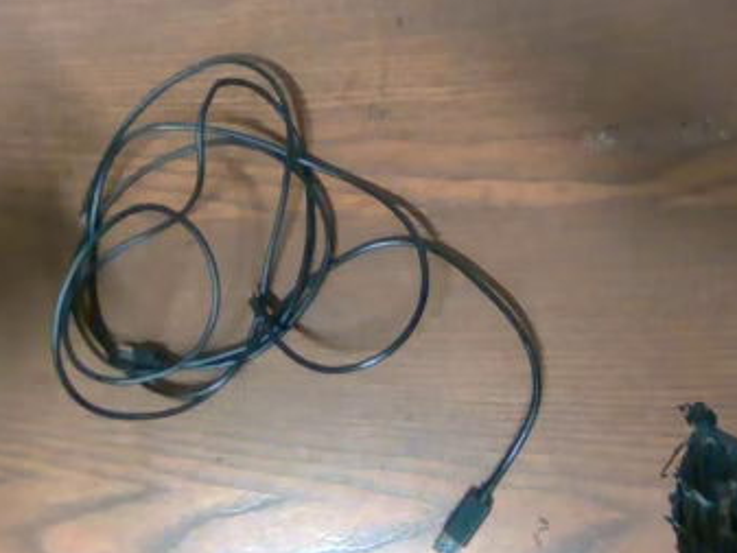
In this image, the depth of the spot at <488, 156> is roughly 46.3 centimeters.
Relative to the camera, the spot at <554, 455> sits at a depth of 41.9 centimeters.
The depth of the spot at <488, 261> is 44.8 centimeters.
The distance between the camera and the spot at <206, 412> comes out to 45.4 centimeters.
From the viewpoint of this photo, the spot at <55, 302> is 48.8 centimeters away.
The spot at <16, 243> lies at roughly 50.3 centimeters from the camera.
